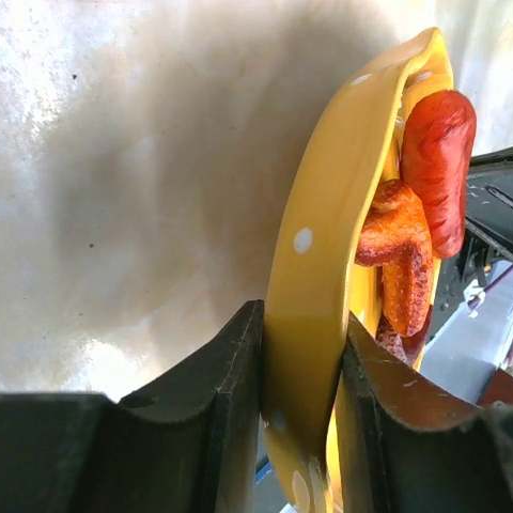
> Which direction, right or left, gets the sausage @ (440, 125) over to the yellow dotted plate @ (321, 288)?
left
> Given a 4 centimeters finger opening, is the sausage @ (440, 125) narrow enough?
yes
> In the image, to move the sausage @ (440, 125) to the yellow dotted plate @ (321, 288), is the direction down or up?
down
